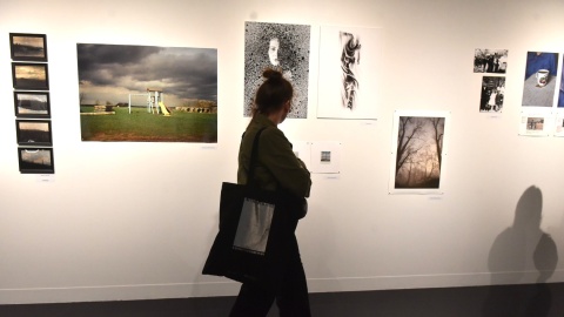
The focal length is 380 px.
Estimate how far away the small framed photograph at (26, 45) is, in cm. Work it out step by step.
Opposite edges: (10, 47), (46, 47)
Real size ≈ 23.5 cm
Size in pixels = 46 - 10 = 36 px
Distance from the camera = focal length * real size / size in pixels = 380 * 23.5 / 36 = 248.1 cm
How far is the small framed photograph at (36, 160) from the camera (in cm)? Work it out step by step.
Opposite edges: (18, 160), (53, 160)
Real size ≈ 23.9 cm
Size in pixels = 53 - 18 = 35 px
Distance from the camera = focal length * real size / size in pixels = 380 * 23.9 / 35 = 259.5 cm
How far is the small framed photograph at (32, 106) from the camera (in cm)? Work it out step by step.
Opposite edges: (14, 104), (49, 104)
Real size ≈ 23.3 cm
Size in pixels = 49 - 14 = 35 px
Distance from the camera = focal length * real size / size in pixels = 380 * 23.3 / 35 = 253.0 cm
